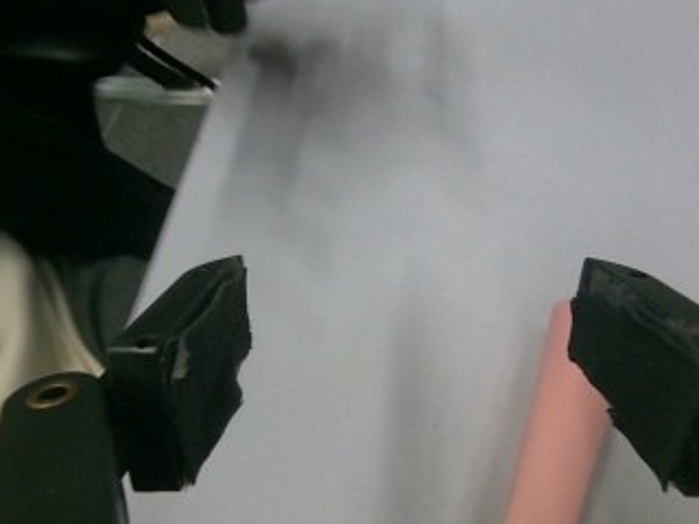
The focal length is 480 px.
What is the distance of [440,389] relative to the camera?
193mm

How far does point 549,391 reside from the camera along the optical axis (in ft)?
0.53

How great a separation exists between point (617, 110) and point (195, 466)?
294 mm

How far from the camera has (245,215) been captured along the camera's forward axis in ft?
0.83

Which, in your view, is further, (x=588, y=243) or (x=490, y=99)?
(x=490, y=99)

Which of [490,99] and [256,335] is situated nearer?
[256,335]

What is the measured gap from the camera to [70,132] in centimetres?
28.5

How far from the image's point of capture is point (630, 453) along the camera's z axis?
6.82 inches

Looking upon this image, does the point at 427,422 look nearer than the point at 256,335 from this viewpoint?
Yes

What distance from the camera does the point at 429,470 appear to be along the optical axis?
177mm

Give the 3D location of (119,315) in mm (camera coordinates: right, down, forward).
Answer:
(-143, 33, 297)

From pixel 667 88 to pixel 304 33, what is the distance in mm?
240

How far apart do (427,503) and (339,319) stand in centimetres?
8.2

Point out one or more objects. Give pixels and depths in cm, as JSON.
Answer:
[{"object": "handle", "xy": [549, 459], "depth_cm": 15.1}]

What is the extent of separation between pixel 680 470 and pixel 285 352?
15.9 cm

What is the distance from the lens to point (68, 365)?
0.27 metres

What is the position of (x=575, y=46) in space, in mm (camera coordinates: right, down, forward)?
(150, -143, 308)

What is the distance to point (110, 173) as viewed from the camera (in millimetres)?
305
